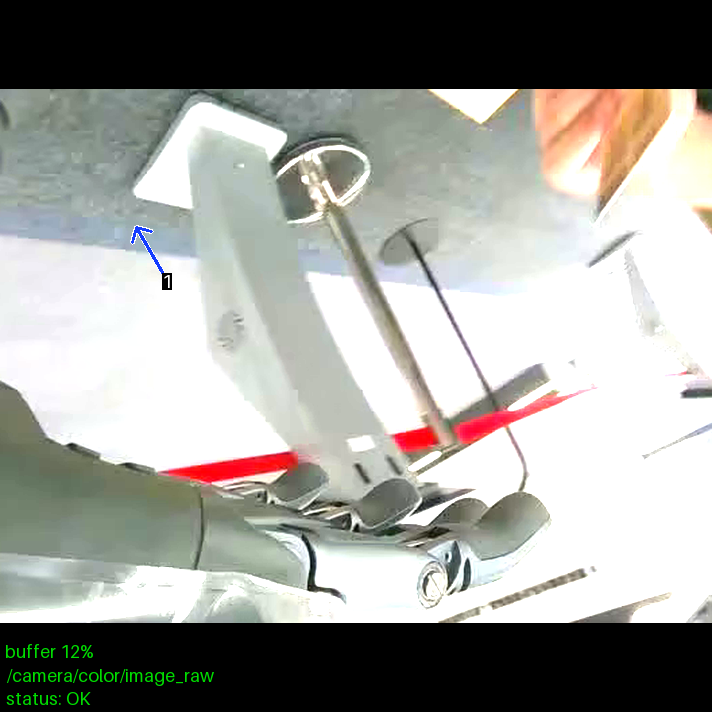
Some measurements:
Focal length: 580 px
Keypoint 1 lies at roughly 5.4 ft from the camera.
